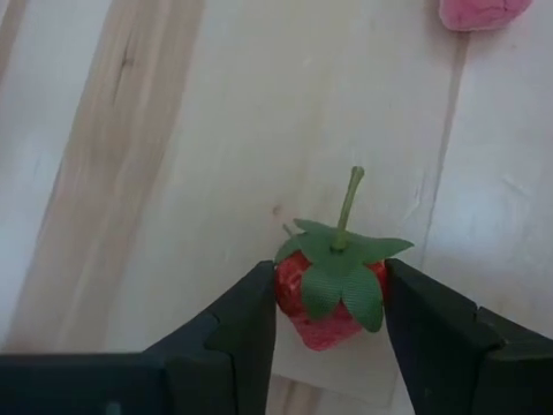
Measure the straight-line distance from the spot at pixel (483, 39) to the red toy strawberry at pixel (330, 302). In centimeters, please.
Between the spot at pixel (483, 39) and the red toy strawberry at pixel (330, 302), the distance is 10.3 centimeters.
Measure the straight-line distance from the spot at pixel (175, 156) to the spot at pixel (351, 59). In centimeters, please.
Between the spot at pixel (175, 156) and the spot at pixel (351, 59), the distance is 7.1 centimeters.
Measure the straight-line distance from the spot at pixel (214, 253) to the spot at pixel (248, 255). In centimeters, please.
Between the spot at pixel (214, 253) and the spot at pixel (248, 255), the distance is 1.2 centimeters.
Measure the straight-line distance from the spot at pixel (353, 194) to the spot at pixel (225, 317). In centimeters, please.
Between the spot at pixel (353, 194) and the spot at pixel (225, 317), the distance is 6.7 centimeters.
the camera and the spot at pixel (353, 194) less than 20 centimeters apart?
yes
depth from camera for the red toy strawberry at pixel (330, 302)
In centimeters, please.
Seen from the camera, the red toy strawberry at pixel (330, 302) lies at a depth of 9.3 centimeters.
